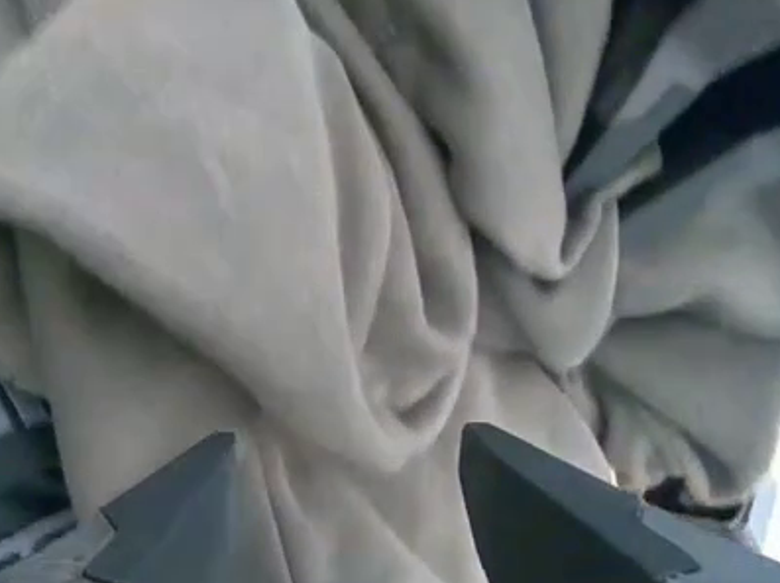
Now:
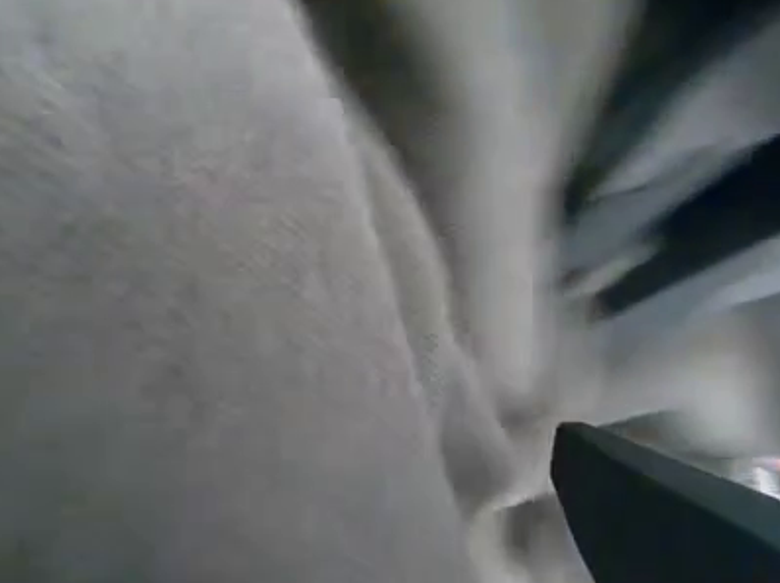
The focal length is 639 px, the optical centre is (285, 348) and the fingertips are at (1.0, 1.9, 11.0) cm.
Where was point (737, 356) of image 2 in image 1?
[755, 244]
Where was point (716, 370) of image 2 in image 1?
[740, 257]
